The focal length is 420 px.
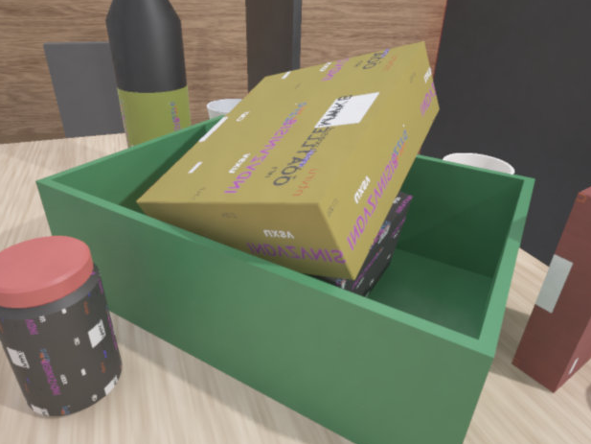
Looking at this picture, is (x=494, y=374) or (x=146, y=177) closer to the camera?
(x=494, y=374)

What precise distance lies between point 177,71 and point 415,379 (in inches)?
17.83

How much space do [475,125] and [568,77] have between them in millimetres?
236

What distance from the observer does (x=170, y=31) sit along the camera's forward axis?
50.0cm

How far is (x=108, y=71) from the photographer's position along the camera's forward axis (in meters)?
2.089

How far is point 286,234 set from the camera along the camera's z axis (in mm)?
266

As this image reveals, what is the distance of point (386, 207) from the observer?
0.301 m

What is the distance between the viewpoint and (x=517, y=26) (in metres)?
0.843

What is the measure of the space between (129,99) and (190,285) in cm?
31.4

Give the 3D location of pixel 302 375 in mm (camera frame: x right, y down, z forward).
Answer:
(5, 106, 293)

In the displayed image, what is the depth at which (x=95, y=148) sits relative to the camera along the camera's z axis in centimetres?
78.2

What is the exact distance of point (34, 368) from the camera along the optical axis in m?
0.277

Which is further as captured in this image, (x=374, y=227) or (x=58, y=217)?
(x=58, y=217)

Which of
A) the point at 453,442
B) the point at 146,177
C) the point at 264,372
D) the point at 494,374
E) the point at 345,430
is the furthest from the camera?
the point at 146,177

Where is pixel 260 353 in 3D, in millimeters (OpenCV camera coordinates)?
(-26, 95, 308)

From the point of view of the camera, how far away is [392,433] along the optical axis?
0.271 m

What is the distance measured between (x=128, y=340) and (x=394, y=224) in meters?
0.262
